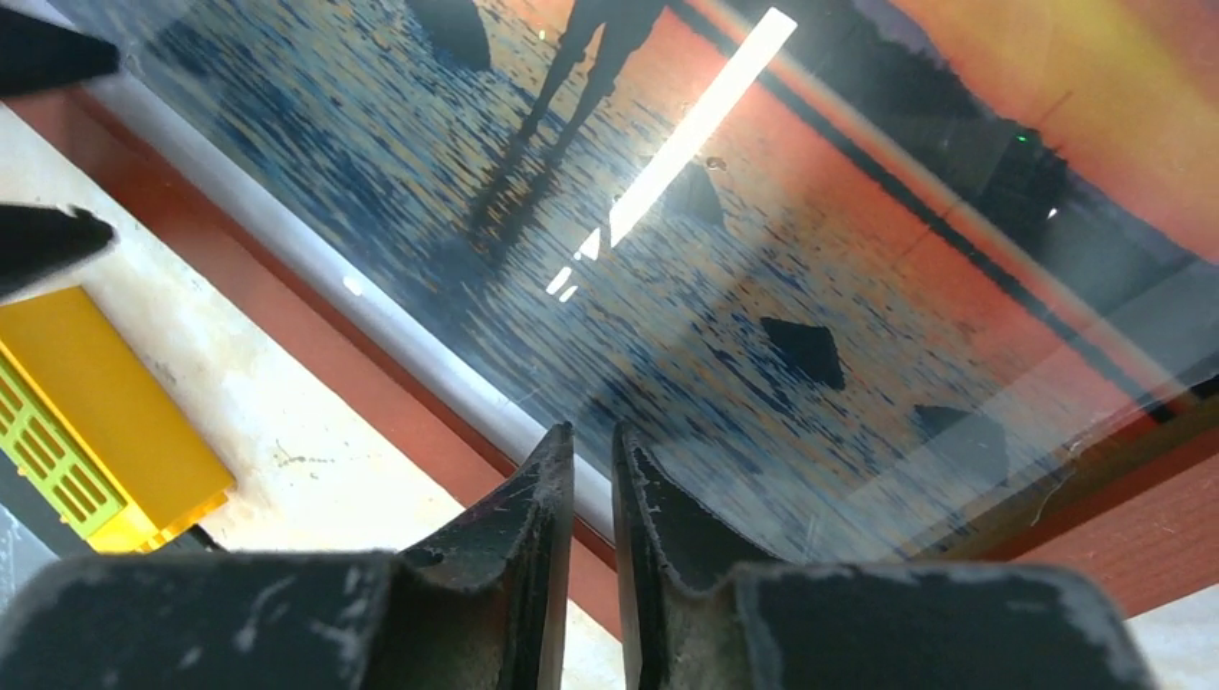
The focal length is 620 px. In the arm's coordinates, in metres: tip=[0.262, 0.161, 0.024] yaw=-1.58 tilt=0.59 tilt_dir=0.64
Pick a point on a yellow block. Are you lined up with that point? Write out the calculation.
Yellow block: pixel (99, 439)
Where the gripper would land: (611, 413)
Gap right in the image ≈ -0.190 m
Gap up in the image ≈ -0.041 m
Image right, in the arm's axes = (cos(yaw), sin(yaw)) = (cos(-1.58), sin(-1.58)) = (-0.009, -1.000)
Image up, in the arm's axes = (-sin(yaw), cos(yaw)) = (1.000, -0.009)
Move = gap right × image right + gap up × image up = -0.190 × (-0.009, -1.000) + (-0.041) × (1.000, -0.009) = (-0.039, 0.190) m
Target = tip + move = (0.262, 0.161) + (-0.039, 0.190) = (0.223, 0.351) m
Distance to move = √((-0.039)² + 0.190²) = 0.194 m
Lined up (within 0.02 m)? 0.194 ≥ 0.02, so no
